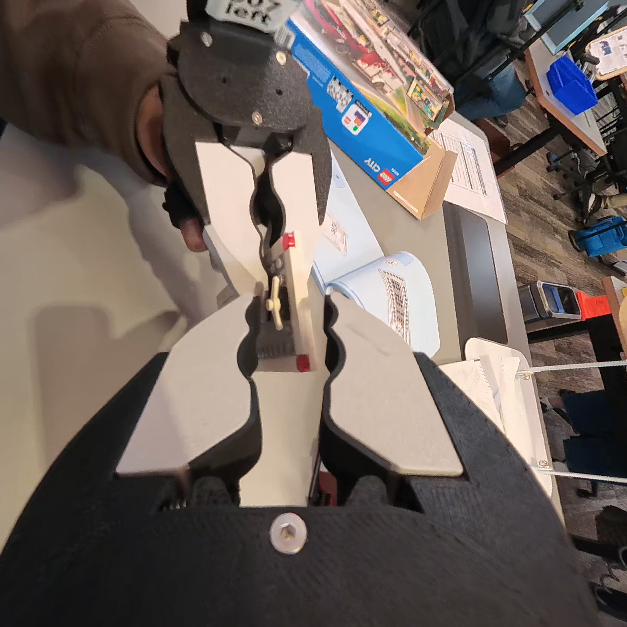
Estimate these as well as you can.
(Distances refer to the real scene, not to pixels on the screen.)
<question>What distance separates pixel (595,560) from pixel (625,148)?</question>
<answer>Straight line: 3370 millimetres.</answer>
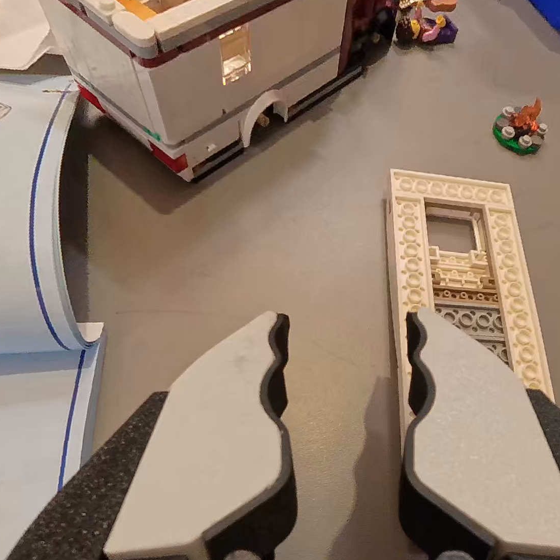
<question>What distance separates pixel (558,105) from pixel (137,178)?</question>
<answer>Straight line: 263 millimetres.</answer>
